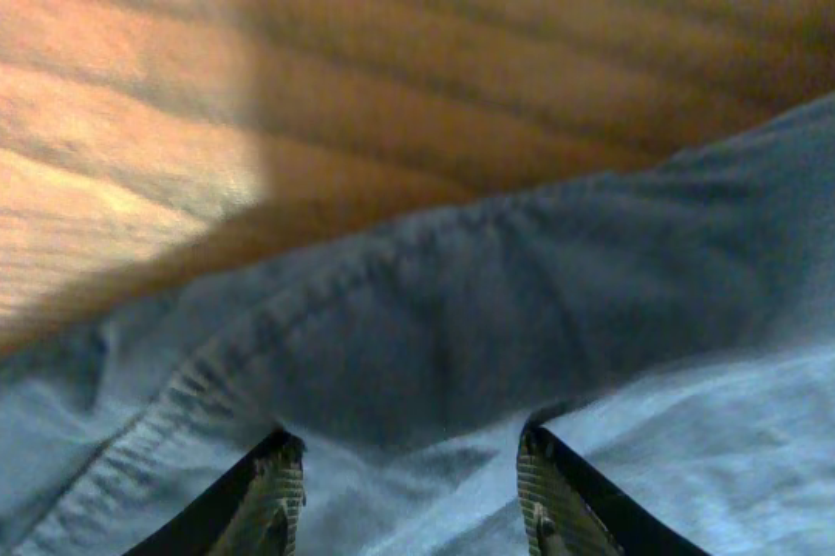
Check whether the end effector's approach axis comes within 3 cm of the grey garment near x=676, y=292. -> nope
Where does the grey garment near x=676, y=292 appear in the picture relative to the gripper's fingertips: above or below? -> above
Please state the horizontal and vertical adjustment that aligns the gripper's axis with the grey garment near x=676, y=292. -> 5.9 cm to the right, 2.2 cm up
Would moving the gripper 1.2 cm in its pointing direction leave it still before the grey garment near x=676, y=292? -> yep
